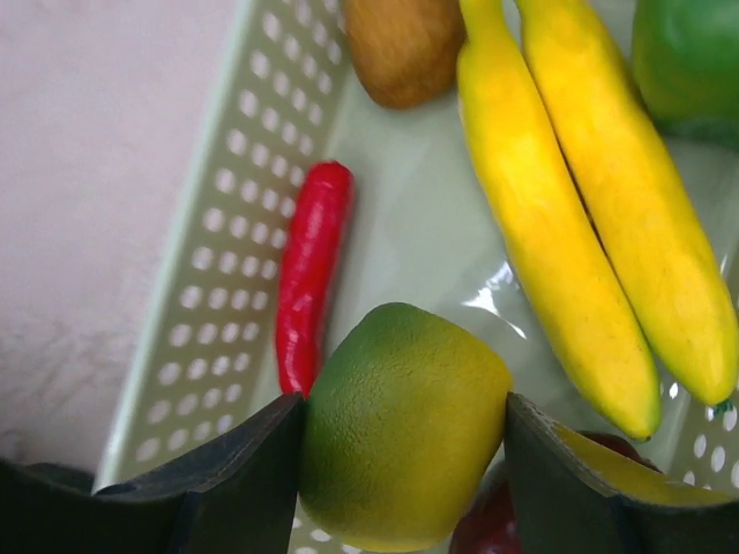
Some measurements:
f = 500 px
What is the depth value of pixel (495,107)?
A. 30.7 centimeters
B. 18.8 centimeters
B
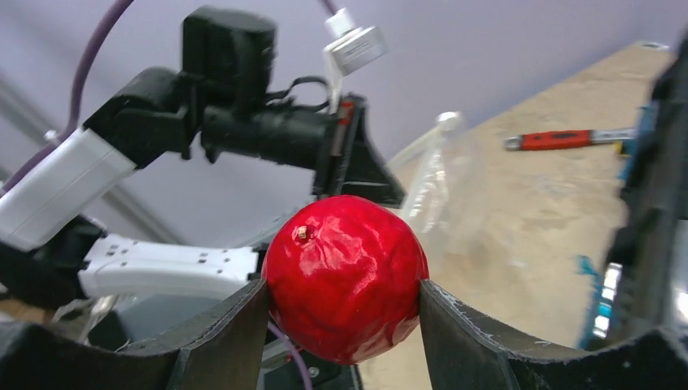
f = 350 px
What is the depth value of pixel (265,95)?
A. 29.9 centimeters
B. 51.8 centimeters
A
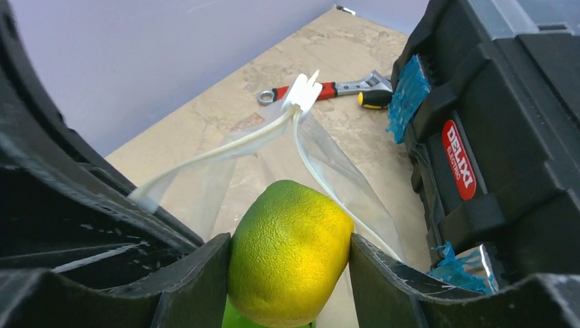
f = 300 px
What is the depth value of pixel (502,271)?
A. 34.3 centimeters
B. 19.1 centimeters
B
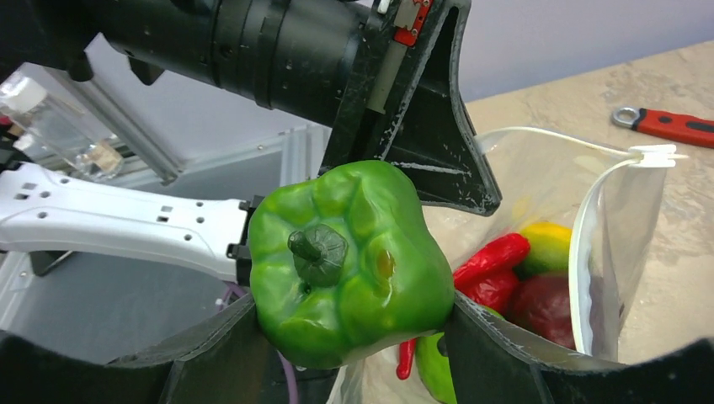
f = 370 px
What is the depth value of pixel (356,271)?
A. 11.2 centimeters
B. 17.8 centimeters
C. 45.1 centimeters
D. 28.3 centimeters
A
